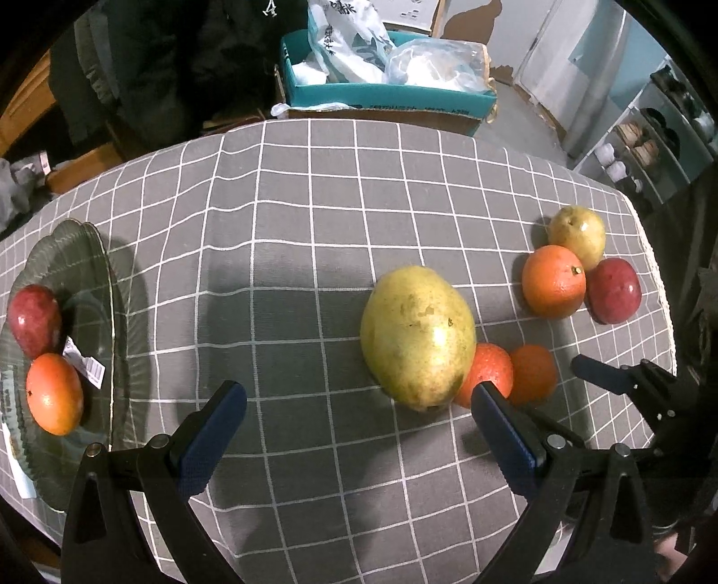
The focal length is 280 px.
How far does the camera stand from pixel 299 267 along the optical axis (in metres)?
0.173

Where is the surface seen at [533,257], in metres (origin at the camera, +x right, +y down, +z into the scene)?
(0.146, -0.038, 0.192)

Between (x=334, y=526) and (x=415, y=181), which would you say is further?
(x=415, y=181)

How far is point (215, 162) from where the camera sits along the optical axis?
0.604ft

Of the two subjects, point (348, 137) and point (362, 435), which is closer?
point (362, 435)

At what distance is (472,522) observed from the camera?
0.439 feet

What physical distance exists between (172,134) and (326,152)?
58.6cm

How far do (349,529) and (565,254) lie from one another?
250 mm

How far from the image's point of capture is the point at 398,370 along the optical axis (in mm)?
126

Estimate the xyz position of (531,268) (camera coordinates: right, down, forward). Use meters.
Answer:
(0.141, -0.028, 0.189)

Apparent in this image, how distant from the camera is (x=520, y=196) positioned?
237 millimetres

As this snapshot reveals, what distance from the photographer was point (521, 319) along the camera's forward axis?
20.4 cm

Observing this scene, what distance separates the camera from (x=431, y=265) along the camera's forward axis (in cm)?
20.2

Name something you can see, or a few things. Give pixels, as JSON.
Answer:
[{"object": "red fruit", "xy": [33, 321]}, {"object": "orange fruit", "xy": [54, 393]}]

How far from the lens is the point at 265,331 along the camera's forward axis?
0.153 m

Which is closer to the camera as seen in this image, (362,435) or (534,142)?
(362,435)

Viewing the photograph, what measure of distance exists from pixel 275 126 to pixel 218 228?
112 mm

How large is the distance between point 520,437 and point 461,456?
0.115 m
